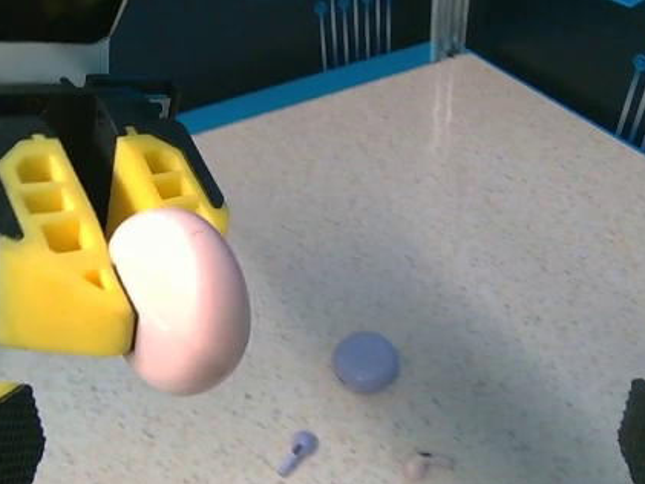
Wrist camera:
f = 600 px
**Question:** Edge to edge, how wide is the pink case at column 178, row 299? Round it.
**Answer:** 1 in, roughly.

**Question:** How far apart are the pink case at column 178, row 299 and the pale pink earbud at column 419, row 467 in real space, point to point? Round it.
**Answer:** Close to 12 in.

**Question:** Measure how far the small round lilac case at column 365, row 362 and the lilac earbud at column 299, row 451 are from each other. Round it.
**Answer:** It's about 3 in.

